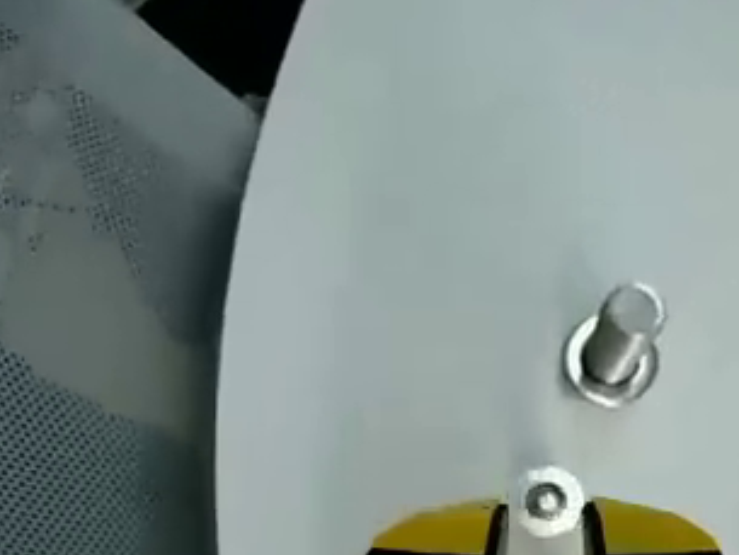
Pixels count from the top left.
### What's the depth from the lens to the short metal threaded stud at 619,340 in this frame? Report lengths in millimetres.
134

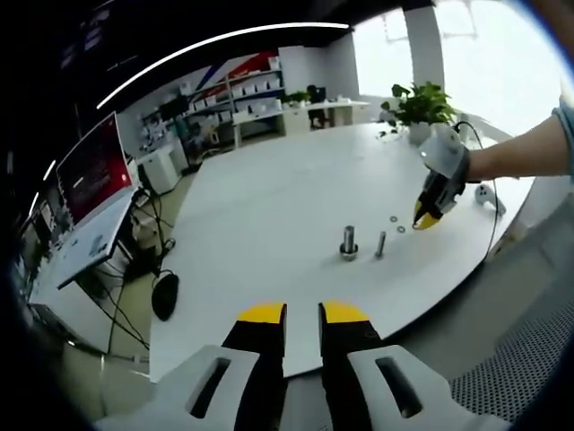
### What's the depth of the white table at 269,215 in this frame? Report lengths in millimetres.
493

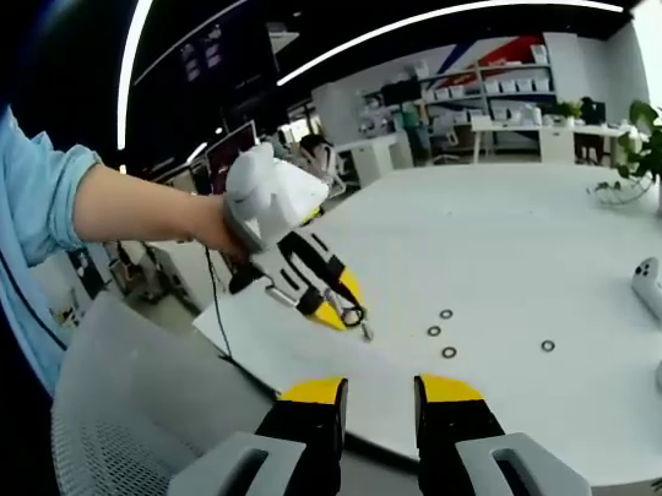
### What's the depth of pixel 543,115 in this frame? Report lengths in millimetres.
2035

